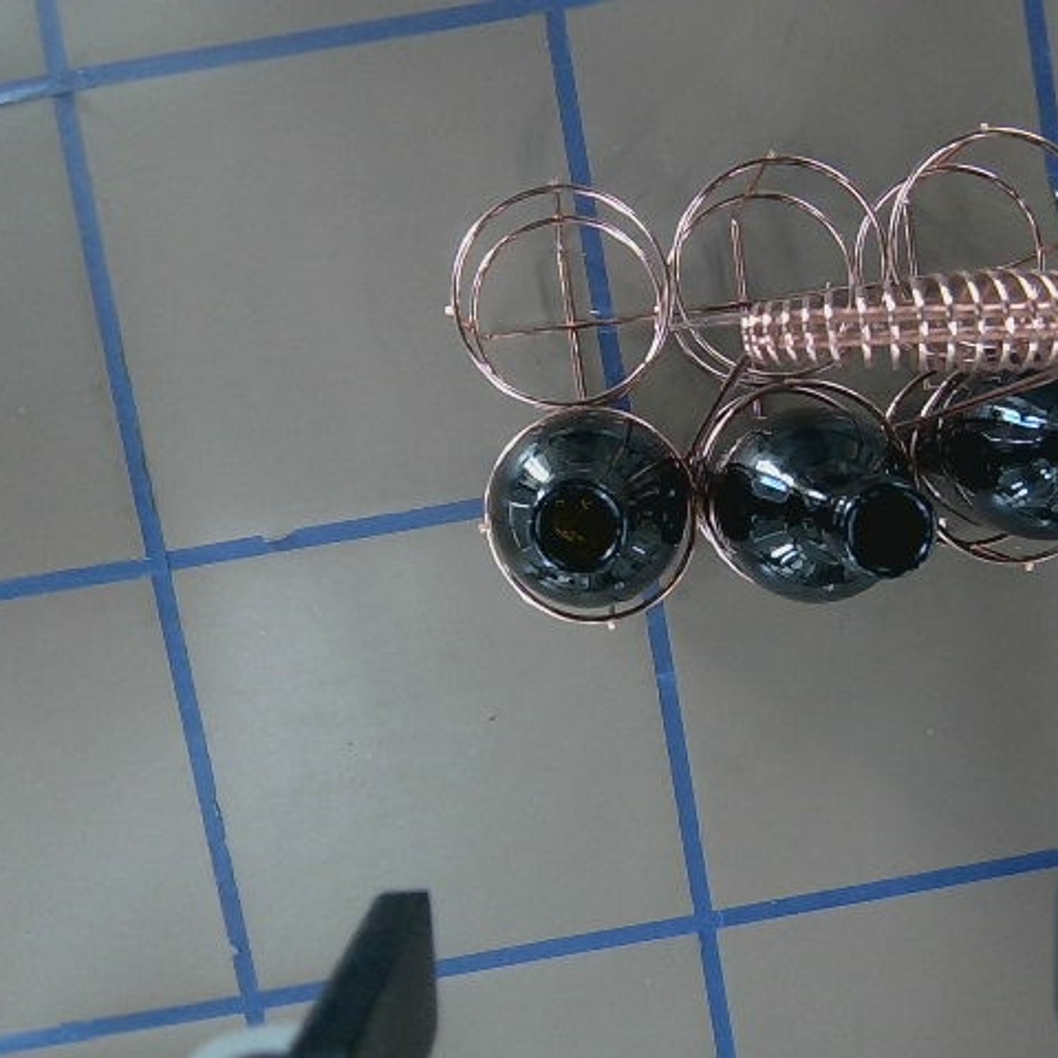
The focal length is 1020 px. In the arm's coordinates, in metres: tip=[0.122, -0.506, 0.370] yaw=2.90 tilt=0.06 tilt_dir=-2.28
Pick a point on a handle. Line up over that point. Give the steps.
Handle: pixel (966, 325)
Going straight down, the gripper lands at: (668, 611)
Error right in the picture ≈ 0.050 m
Error up in the picture ≈ 0.097 m
Picture right, in the arm's axes = (cos(yaw), sin(yaw)) = (cos(2.90), sin(2.90)) = (-0.971, 0.239)
Picture up, in the arm's axes = (-sin(yaw), cos(yaw)) = (-0.239, -0.971)
Move = error right × picture right + error up × picture up = 0.050 × (-0.971, 0.239) + 0.097 × (-0.239, -0.971) = (-0.072, -0.082) m
Target = tip + move = (0.122, -0.506) + (-0.072, -0.082) = (0.050, -0.588) m
Distance to move = √((-0.072)² + (-0.082)²) = 0.109 m
Lined up before the move (within 0.02 m)? 0.109 ≥ 0.02, so no
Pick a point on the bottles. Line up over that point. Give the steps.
Bottles: pixel (821, 512)
Going straight down, the gripper lands at: (668, 611)
Error right in the picture ≈ 0.041 m
Error up in the picture ≈ 0.058 m
Picture right, in the arm's axes = (cos(yaw), sin(yaw)) = (cos(2.90), sin(2.90)) = (-0.971, 0.239)
Picture up, in the arm's axes = (-sin(yaw), cos(yaw)) = (-0.239, -0.971)
Move = error right × picture right + error up × picture up = 0.041 × (-0.971, 0.239) + 0.058 × (-0.239, -0.971) = (-0.054, -0.047) m
Target = tip + move = (0.122, -0.506) + (-0.054, -0.047) = (0.068, -0.553) m
Distance to move = √((-0.054)² + (-0.047)²) = 0.072 m
Lined up before the move (within 0.02 m)? 0.072 ≥ 0.02, so no
